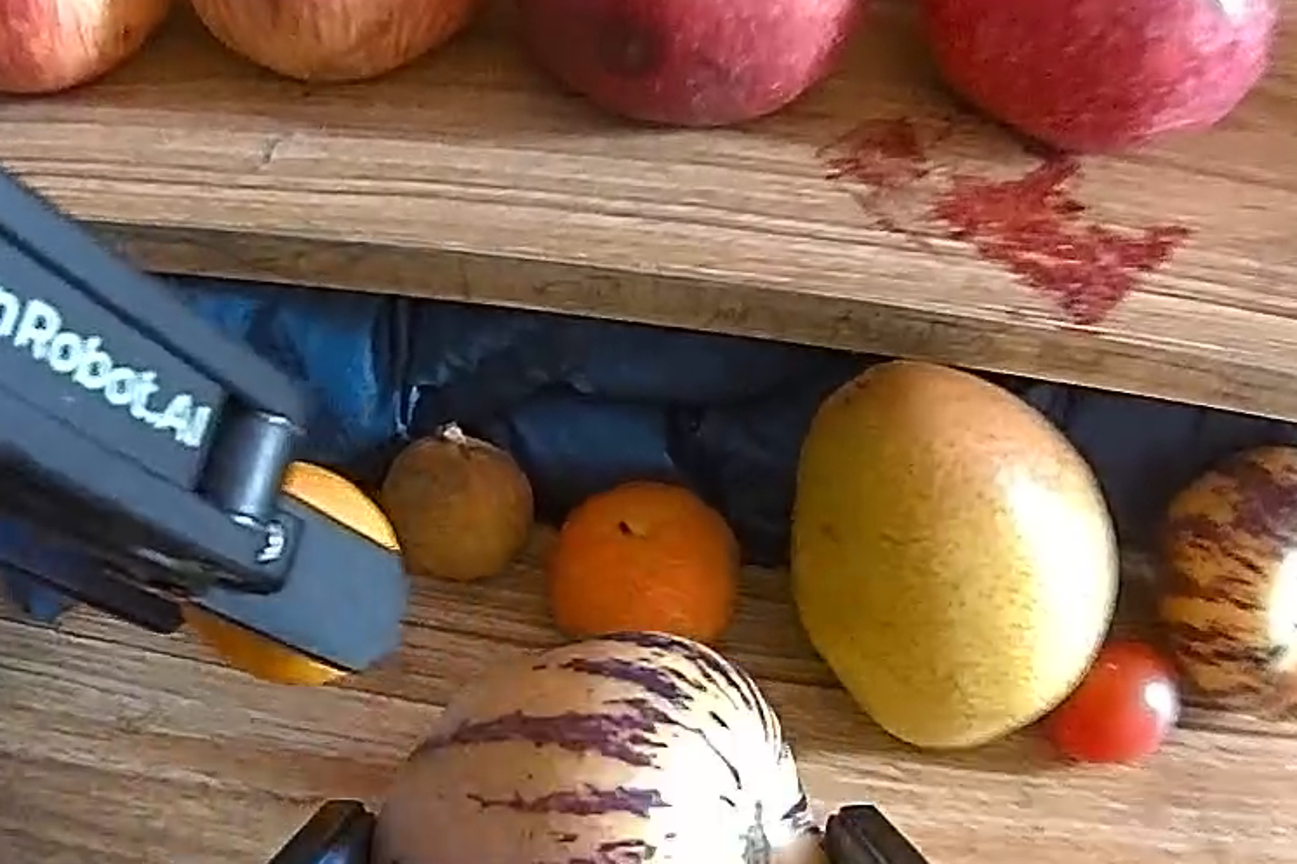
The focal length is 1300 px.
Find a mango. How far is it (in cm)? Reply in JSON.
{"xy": [955, 551], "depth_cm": 19.0}
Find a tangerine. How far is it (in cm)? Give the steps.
Pixel: (645, 564)
Endpoints: (546, 557), (739, 564)
Span in pixels = sqrt((739 - 546)^2 + (564 - 557)^2) = 193 px
True span ≈ 3.4 cm
Depth = focal length * true span / span in pixels = 1300 * 3.4 / 193 = 22.9 cm
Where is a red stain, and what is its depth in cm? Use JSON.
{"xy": [1024, 212], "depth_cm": 22.3}
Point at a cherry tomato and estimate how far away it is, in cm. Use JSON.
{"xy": [1115, 703], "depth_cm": 21.5}
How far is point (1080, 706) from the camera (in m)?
0.22
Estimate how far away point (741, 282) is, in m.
0.21
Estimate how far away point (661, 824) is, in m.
0.12
